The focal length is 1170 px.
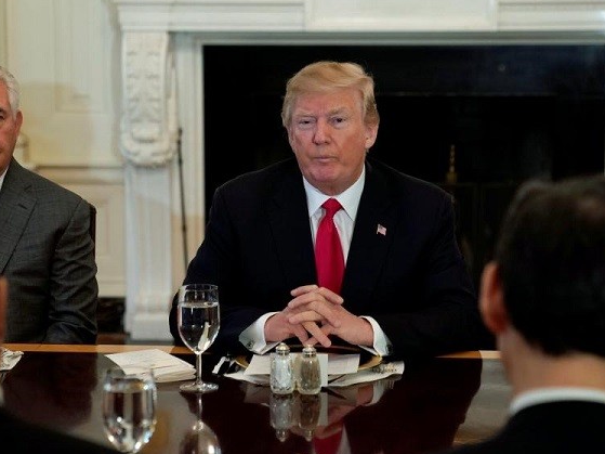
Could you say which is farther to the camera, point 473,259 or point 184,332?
point 473,259

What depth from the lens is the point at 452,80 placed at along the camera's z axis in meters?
5.89

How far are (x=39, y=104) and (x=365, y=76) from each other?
3301mm

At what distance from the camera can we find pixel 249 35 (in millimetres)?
5727

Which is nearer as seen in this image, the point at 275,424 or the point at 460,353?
the point at 275,424

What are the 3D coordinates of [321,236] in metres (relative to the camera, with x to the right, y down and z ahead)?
(0.05, 0.02, 2.87)

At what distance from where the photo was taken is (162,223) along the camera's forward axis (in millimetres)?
5799

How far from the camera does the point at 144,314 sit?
228 inches

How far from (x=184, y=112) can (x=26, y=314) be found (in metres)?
2.94

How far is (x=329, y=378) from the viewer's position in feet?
7.48

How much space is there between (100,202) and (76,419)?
13.0 feet

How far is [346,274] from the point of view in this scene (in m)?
2.79

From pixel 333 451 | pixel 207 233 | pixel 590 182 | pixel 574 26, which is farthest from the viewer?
pixel 574 26

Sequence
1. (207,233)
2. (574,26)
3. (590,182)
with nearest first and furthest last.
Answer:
1. (590,182)
2. (207,233)
3. (574,26)

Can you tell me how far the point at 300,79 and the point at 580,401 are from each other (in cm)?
190

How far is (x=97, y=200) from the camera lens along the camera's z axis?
19.4 feet

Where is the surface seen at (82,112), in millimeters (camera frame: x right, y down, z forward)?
(-1099, -574, 5884)

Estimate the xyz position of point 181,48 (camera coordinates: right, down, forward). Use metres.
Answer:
(-0.60, -0.88, 5.80)

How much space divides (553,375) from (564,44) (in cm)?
484

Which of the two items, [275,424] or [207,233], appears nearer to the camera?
[275,424]

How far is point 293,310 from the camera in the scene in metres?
2.45

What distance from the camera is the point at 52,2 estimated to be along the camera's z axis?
5.81 meters

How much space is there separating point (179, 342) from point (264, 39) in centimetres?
326
